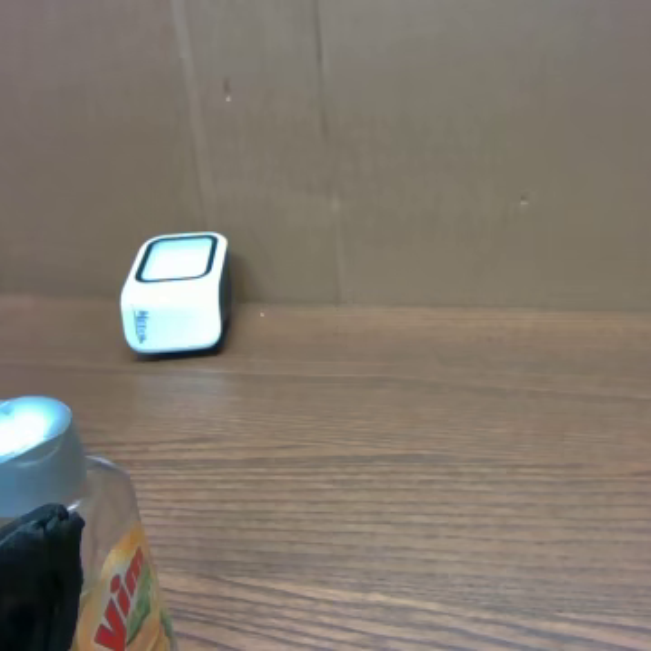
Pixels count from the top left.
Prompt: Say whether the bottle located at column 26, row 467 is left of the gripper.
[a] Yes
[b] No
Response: a

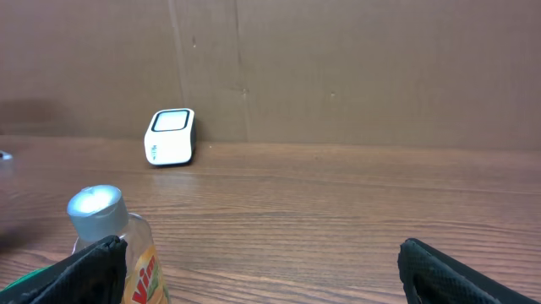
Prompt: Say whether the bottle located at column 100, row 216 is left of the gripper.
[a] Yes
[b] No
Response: a

